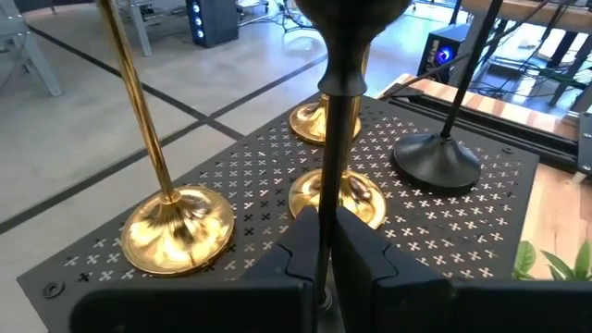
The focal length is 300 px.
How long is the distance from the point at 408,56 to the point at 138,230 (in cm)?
341.4

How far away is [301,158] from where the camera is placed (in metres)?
0.258

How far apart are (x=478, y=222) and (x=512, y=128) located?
1.443 feet

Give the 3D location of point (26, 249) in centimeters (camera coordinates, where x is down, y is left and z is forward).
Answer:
(35.2, 119.6, 130.3)

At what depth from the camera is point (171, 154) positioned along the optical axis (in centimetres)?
183.2

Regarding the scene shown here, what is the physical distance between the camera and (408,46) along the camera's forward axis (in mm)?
3346

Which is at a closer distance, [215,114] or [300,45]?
[215,114]

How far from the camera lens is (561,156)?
472mm

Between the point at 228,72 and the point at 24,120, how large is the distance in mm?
1549

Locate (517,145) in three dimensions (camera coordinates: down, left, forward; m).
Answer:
(-0.040, -0.369, 0.498)

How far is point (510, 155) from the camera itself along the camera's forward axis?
269 millimetres

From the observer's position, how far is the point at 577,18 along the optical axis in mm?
1233

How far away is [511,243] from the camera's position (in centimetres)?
19.6

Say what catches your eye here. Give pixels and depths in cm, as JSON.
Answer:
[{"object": "gold candle stick holders", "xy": [176, 227], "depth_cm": 17.8}]

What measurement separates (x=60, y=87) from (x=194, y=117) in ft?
4.188

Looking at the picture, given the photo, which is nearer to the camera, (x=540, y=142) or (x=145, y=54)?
(x=540, y=142)

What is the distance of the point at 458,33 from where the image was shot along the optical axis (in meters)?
2.172

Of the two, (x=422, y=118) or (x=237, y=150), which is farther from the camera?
(x=422, y=118)
